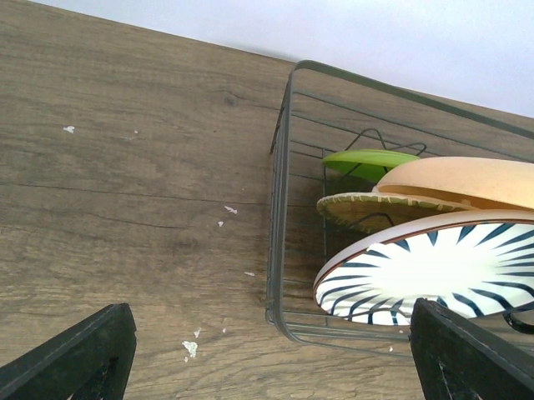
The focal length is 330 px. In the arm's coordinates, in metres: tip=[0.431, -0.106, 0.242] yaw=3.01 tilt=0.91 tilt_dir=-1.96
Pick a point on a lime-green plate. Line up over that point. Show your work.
Lime-green plate: pixel (375, 162)
Spot straight below the gripper: (193, 344)
Offset right in the image ~ 0.131 m
Offset up in the image ~ 0.142 m
Image right, in the arm's axes = (cos(yaw), sin(yaw)) = (cos(3.01), sin(3.01)) = (-0.991, 0.131)
Image up, in the arm's axes = (-sin(yaw), cos(yaw)) = (-0.131, -0.991)
Move = offset right * image right + offset up * image up = 0.131 * (-0.991, 0.131) + 0.142 * (-0.131, -0.991) = (-0.148, -0.124) m
Target = tip + move = (0.431, -0.106) + (-0.148, -0.124) = (0.283, -0.230) m
Distance to move = sqrt((-0.148)**2 + (-0.124)**2) = 0.193 m
Lined up to begin with (within 0.02 m)? 0.193 >= 0.02, so no
